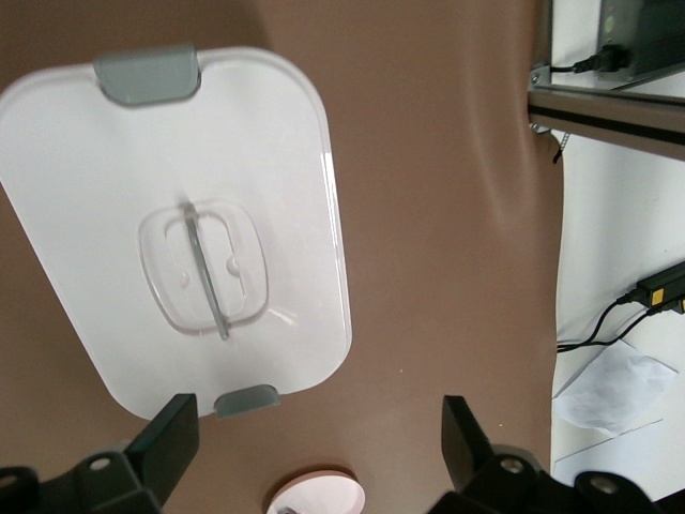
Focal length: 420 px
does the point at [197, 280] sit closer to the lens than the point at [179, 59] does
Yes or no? No
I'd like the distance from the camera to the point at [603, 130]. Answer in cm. 40.1
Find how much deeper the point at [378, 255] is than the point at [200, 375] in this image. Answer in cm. 17.1
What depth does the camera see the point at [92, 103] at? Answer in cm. 27.4
